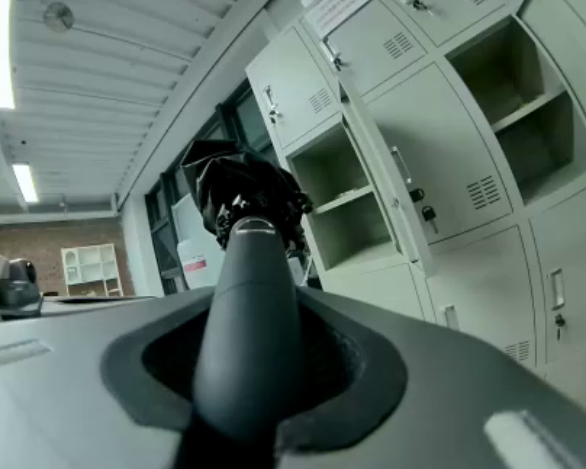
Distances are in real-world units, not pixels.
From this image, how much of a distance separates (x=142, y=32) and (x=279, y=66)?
140.7 centimetres

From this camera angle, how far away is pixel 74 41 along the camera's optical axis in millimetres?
682

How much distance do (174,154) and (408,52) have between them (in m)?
2.924

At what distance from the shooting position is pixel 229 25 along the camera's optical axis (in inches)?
44.47

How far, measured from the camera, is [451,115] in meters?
0.428

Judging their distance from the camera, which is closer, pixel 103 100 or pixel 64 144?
pixel 103 100

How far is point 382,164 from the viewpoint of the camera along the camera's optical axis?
363mm

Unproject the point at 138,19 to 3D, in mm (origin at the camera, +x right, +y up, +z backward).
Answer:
(-1072, 1476, -820)

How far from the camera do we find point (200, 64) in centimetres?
141.5

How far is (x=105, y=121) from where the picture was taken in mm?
1646

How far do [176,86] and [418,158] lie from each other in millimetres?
2289

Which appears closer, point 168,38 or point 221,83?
point 168,38

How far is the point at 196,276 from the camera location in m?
1.696

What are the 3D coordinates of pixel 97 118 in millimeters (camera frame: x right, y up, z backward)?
(-2082, 1139, -1548)

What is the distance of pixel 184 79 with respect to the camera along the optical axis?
1580 mm

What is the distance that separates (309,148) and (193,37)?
163.1 centimetres
